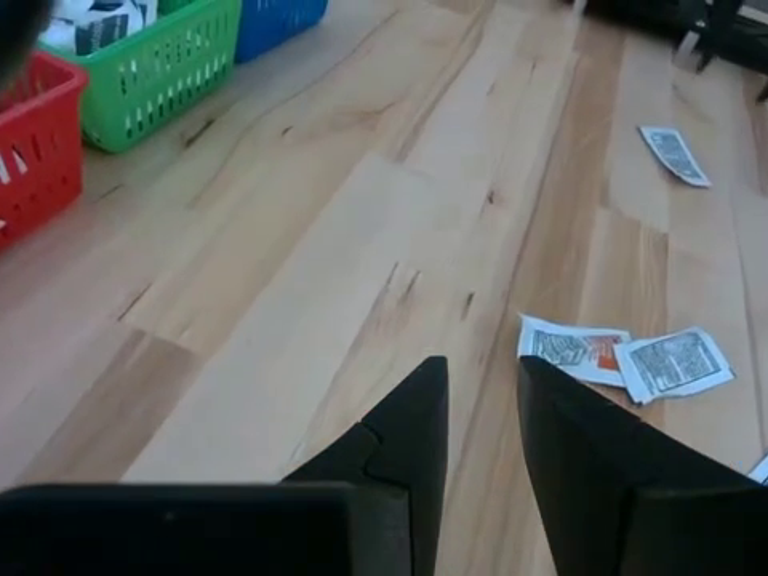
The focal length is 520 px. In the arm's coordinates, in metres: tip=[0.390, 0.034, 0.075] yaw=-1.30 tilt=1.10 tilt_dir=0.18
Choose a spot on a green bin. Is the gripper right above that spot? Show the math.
Green bin: pixel (164, 66)
Where the gripper would land: (427, 522)
Gap right in the image ≈ -0.133 m
Gap up in the image ≈ 0.177 m
Image right, in the arm's axes = (cos(yaw), sin(yaw)) = (cos(-1.30), sin(-1.30)) = (0.267, -0.964)
Image up, in the arm's axes = (-sin(yaw), cos(yaw)) = (0.964, 0.267)
Move = gap right × image right + gap up × image up = -0.133 × (0.267, -0.964) + 0.177 × (0.964, 0.267) = (0.135, 0.175) m
New position = tip + move = (0.390, 0.034) + (0.135, 0.175) = (0.525, 0.209) m
Distance to move = √(0.135² + 0.175²) = 0.221 m
Lined up (within 0.02 m)? 0.221 ≥ 0.02, so no
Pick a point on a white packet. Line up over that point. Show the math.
White packet: pixel (575, 346)
Where the gripper would land: (427, 522)
Gap right in the image ≈ 0.064 m
Gap up in the image ≈ 0.078 m
Image right, in the arm's axes = (cos(yaw), sin(yaw)) = (cos(-1.30), sin(-1.30)) = (0.267, -0.964)
Image up, in the arm's axes = (-sin(yaw), cos(yaw)) = (0.964, 0.267)
Move = gap right × image right + gap up × image up = 0.064 × (0.267, -0.964) + 0.078 × (0.964, 0.267) = (0.092, -0.041) m
New position = tip + move = (0.390, 0.034) + (0.092, -0.041) = (0.482, -0.007) m
Distance to move = √(0.092² + (-0.041)²) = 0.101 m
Lined up before the move (within 0.02 m)? 0.101 ≥ 0.02, so no
